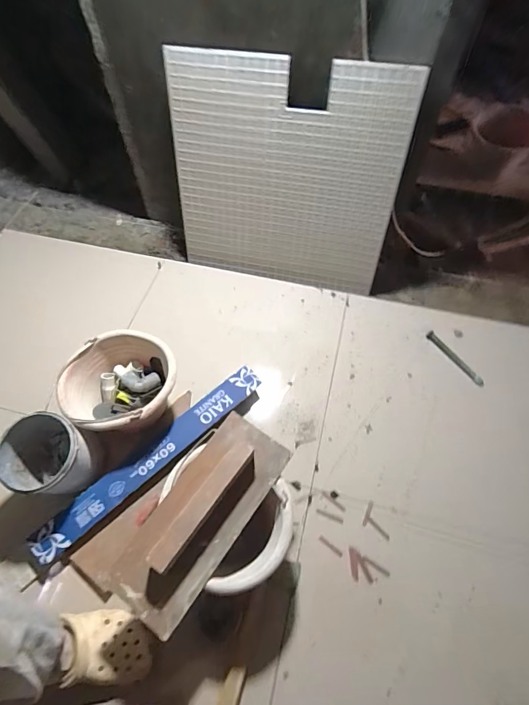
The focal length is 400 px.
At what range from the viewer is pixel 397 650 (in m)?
0.752

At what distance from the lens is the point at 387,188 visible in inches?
38.26

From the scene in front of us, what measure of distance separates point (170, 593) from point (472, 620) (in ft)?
1.886

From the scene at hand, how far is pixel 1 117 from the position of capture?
4.412ft

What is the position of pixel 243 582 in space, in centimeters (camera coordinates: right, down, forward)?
(-3.5, 38.9, 66.8)

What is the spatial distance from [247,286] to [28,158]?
38.55 inches

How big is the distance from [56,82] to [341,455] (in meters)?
1.436

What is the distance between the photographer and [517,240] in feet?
4.326

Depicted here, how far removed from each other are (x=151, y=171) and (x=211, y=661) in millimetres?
1219

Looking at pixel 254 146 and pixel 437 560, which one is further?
pixel 254 146

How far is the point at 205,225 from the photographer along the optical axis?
119.9cm

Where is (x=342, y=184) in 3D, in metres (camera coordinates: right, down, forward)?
(0.198, -0.426, 1.002)

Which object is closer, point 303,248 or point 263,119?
point 263,119

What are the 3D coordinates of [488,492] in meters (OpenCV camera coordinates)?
(0.507, 0.317, 0.896)

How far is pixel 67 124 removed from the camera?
4.603ft

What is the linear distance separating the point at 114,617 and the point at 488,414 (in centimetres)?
93.3

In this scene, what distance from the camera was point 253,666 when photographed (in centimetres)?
72.4

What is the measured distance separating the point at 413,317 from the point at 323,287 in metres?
0.272

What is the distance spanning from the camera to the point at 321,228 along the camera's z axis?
1100 mm

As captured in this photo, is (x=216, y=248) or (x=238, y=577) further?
(x=216, y=248)

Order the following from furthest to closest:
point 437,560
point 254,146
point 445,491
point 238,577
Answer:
point 254,146 → point 445,491 → point 437,560 → point 238,577

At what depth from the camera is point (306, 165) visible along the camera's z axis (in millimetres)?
999

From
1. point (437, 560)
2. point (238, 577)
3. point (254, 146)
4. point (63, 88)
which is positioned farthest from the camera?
point (63, 88)
